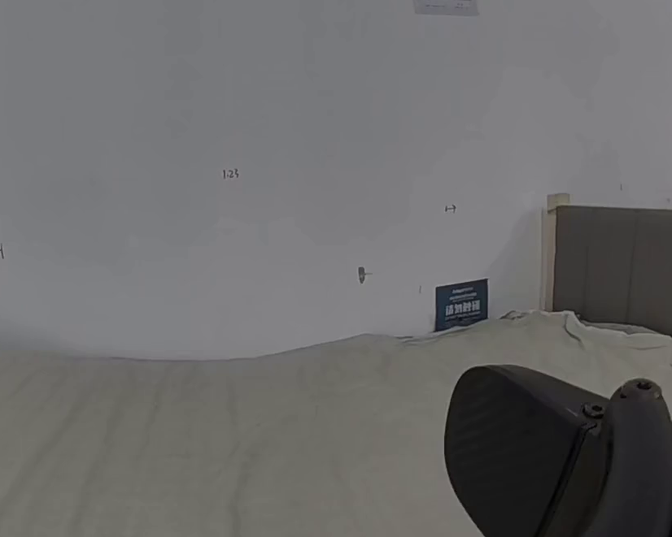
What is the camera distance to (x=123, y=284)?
3.595 ft

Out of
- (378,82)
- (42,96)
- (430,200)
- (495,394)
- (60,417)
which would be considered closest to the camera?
(495,394)

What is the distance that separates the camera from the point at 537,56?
1.312 meters

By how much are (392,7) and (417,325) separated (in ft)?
2.914

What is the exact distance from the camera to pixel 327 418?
0.834 metres

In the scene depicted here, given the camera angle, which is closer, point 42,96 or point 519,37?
point 42,96

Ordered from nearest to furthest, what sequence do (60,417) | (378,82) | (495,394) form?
(495,394), (60,417), (378,82)

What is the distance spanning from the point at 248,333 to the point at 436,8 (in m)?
1.050

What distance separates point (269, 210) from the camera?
3.808 feet

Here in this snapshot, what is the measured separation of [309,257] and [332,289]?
4.28 inches

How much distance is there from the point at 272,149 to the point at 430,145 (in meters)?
0.444

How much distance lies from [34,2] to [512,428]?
135.7 cm

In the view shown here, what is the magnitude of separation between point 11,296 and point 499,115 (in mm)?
1471

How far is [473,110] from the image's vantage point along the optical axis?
1273 millimetres

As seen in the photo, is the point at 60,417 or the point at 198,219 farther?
the point at 198,219

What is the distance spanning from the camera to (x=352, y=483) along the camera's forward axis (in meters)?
0.640

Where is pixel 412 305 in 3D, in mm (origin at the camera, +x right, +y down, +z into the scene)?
(216, 106, 1314)

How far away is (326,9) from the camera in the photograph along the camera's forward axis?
111.0 cm

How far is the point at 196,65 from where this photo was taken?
1.046m

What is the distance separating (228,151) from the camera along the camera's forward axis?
110.7cm

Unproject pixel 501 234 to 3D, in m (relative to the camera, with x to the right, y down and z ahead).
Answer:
(0.497, -0.078, 1.358)

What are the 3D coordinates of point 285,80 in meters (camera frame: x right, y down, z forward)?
(-0.116, -0.479, 1.115)

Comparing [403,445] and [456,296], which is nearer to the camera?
[403,445]
